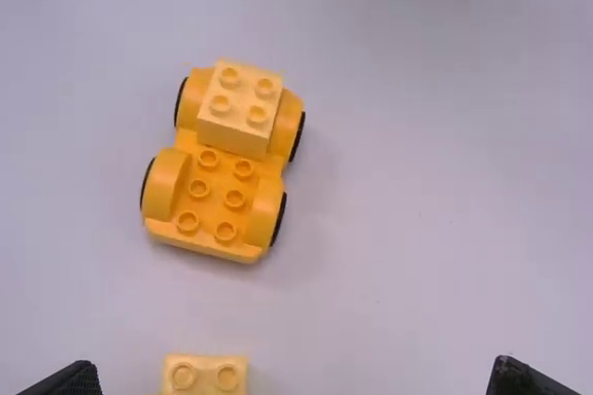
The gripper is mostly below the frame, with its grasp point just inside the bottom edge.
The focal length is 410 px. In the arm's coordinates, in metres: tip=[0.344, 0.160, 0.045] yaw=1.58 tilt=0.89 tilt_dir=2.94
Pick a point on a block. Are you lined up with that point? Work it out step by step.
Block: at (238, 111)
Going straight down, the gripper lands at: (252, 392)
Offset right in the image: about -0.012 m
Offset up in the image: about 0.114 m
Image right, in the arm's axes = (cos(yaw), sin(yaw)) = (cos(1.58), sin(1.58)) = (-0.009, 1.000)
Image up, in the arm's axes = (-sin(yaw), cos(yaw)) = (-1.000, -0.009)
Move = offset right * image right + offset up * image up = -0.012 * (-0.009, 1.000) + 0.114 * (-1.000, -0.009) = (-0.114, -0.013) m
New position = tip + move = (0.344, 0.160) + (-0.114, -0.013) = (0.230, 0.147) m
Distance to move = sqrt((-0.114)^2 + (-0.013)^2) = 0.115 m
Lined up (within 0.02 m)? 0.115 >= 0.02, so no
